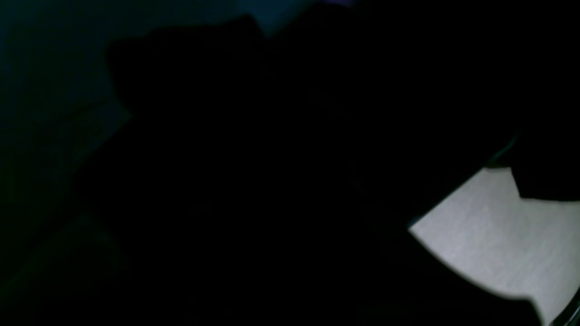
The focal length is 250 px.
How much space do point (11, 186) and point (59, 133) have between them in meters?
0.051

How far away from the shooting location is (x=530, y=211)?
22.5 centimetres

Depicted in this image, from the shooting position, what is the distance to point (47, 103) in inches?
7.09

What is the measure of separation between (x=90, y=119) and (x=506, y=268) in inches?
14.70

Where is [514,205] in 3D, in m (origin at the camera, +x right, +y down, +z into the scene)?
(0.202, 0.037, 0.224)

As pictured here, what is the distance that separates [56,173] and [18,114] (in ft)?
0.171

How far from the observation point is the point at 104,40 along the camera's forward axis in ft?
0.609

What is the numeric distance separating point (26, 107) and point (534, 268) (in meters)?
0.447

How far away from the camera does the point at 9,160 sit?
0.176m

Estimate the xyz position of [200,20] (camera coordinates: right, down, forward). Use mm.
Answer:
(-75, -114, 192)

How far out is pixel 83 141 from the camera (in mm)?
182

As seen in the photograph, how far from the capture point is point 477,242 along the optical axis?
221mm

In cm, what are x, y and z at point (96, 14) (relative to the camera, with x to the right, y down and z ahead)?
(-15.2, -11.6, 18.5)

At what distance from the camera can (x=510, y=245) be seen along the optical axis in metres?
0.224

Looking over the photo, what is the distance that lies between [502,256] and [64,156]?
0.375 m

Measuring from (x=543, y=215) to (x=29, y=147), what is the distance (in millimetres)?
434

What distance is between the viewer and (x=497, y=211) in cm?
22.2

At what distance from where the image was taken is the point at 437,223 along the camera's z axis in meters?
0.216
